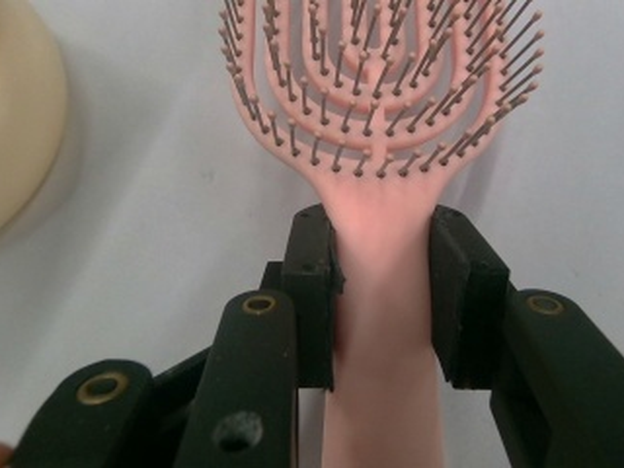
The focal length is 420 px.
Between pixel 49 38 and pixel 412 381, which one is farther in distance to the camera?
pixel 49 38

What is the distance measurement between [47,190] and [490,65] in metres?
0.137

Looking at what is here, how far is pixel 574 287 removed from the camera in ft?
0.399

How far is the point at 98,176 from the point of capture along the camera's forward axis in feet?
0.465

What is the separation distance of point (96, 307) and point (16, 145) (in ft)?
0.167

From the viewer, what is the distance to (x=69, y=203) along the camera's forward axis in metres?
0.140

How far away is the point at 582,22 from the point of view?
5.61 inches

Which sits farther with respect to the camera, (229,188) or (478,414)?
(229,188)

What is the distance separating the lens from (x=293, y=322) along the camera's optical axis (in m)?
0.069

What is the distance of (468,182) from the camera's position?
13.2 centimetres

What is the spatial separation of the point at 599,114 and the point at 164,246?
147 millimetres

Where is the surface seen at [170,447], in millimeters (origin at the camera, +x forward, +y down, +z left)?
(63, 32, 21)

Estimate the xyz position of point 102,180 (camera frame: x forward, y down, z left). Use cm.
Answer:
(14.1, -1.7, 6.8)

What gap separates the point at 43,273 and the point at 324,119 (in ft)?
0.341

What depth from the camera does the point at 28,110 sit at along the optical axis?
0.124 metres

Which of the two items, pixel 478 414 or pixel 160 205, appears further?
pixel 160 205

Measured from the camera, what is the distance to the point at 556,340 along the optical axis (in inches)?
2.42

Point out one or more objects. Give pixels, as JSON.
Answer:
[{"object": "brush", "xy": [379, 88]}]
